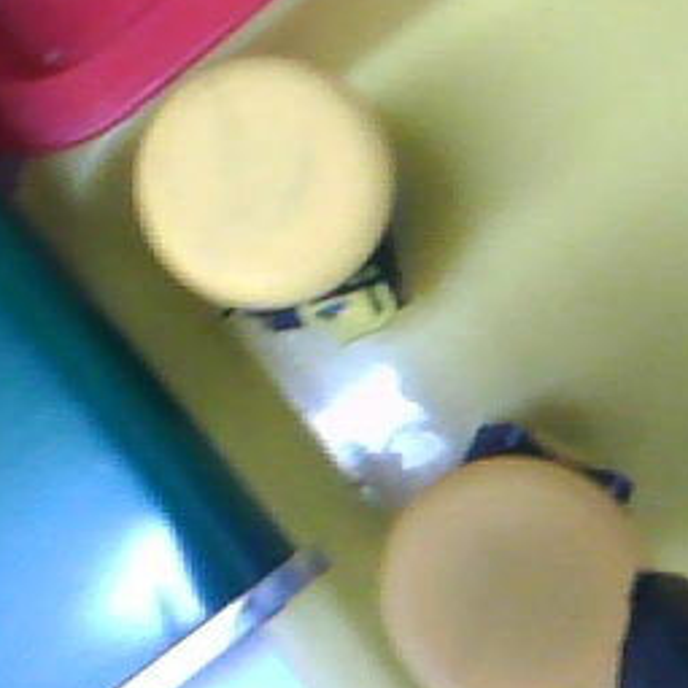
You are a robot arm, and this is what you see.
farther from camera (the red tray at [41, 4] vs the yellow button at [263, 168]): the red tray
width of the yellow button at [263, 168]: 38 mm
